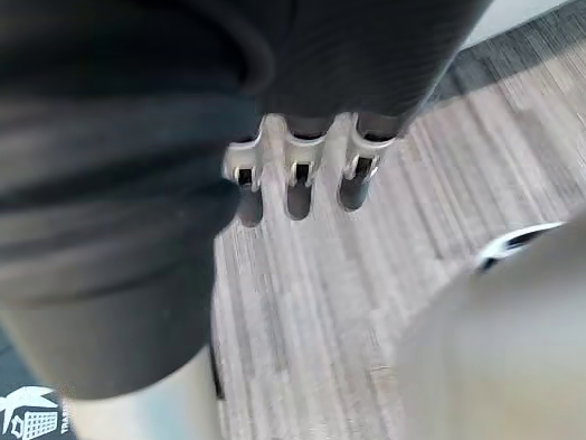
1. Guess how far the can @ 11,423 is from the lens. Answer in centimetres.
42.2 cm
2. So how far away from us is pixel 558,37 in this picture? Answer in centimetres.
58.2 cm
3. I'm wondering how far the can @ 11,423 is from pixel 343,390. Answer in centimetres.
48.3 cm
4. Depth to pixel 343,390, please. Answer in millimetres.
561 mm
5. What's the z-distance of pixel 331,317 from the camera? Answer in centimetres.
60.9 cm
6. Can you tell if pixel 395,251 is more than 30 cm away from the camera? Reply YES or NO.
YES
